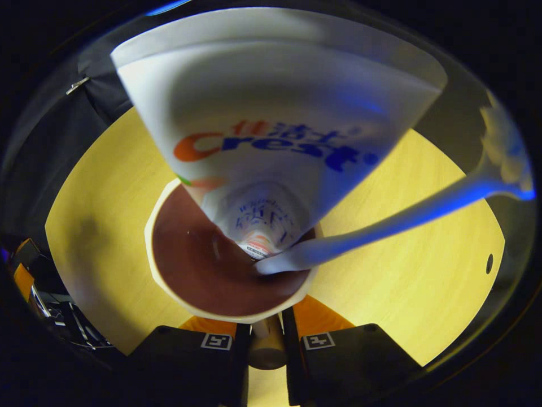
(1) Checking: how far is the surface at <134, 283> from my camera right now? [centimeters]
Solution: 16.8 cm
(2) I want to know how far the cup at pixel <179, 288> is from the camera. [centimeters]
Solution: 6.2 cm
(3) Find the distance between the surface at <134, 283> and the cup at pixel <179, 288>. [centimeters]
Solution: 19.8 cm
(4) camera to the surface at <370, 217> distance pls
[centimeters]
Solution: 18.7 cm
